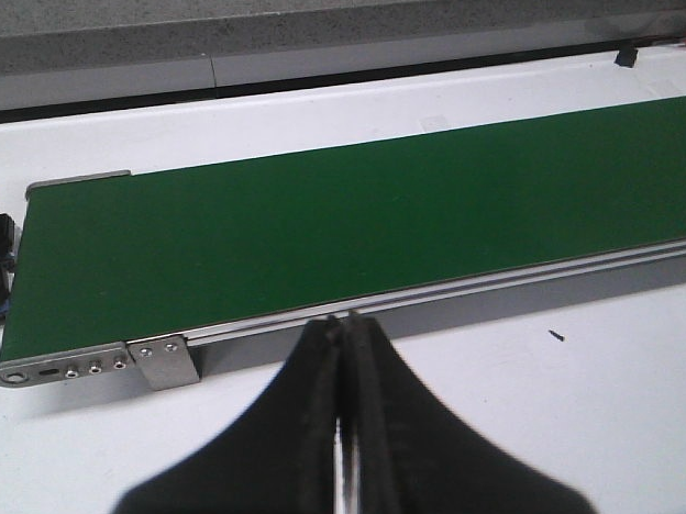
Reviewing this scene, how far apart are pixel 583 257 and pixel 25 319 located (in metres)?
0.376

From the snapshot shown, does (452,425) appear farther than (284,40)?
No

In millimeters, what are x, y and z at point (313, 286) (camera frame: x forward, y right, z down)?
(367, -20, 20)

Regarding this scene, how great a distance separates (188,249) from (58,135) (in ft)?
0.898

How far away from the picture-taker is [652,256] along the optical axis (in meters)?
0.401

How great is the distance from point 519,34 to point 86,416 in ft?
1.911

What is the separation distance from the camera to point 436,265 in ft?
1.240

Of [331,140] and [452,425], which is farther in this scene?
[331,140]

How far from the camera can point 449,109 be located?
589 mm

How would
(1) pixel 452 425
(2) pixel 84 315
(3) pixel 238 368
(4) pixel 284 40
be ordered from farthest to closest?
(4) pixel 284 40
(3) pixel 238 368
(2) pixel 84 315
(1) pixel 452 425

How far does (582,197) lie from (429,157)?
0.398 ft

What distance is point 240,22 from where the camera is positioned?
1.707 ft

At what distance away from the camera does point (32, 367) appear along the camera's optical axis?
33.0 cm

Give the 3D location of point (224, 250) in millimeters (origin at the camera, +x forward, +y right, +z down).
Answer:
(383, -84, -4)

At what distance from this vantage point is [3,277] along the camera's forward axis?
411 millimetres

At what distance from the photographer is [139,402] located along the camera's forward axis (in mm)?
389

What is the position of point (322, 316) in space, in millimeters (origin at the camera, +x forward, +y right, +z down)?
(362, -14, 40)

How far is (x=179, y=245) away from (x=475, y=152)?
0.814 ft

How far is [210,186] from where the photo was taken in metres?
0.420

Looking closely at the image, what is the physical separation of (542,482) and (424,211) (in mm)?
353

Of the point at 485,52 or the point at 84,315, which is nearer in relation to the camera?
the point at 84,315

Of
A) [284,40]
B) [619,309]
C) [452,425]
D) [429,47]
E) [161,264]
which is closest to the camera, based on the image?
[452,425]

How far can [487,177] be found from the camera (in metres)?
0.430
